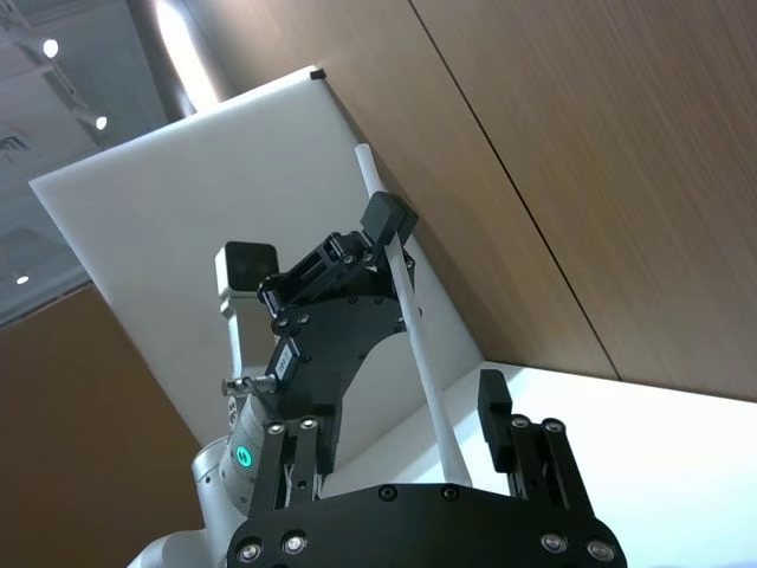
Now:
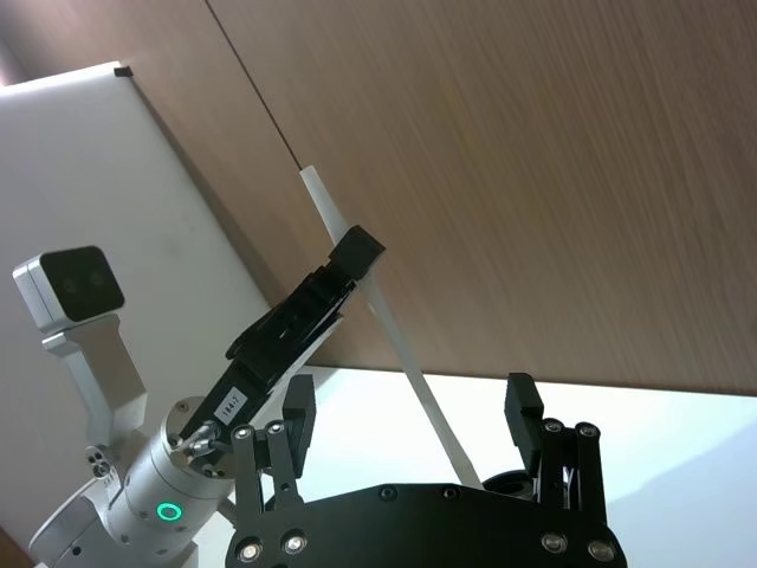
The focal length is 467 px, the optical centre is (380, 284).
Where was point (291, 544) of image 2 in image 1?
on the gripper
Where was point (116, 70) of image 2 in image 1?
[311, 74]
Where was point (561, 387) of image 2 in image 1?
out of view
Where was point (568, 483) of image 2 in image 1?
on the gripper
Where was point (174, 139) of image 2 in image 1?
[361, 134]
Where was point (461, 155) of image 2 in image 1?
[722, 126]
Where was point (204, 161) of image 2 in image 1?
[390, 154]
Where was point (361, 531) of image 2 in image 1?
on the gripper
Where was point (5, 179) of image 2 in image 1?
[226, 182]
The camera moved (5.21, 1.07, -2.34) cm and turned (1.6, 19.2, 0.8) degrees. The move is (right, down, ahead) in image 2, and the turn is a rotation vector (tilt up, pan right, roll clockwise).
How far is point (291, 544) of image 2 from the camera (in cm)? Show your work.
Same point in image 1: it moves with the camera, so can't triangulate
Depth ≈ 11.2 cm
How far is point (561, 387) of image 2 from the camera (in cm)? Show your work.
Same point in image 1: out of view, so can't triangulate
Depth ≈ 51.3 cm
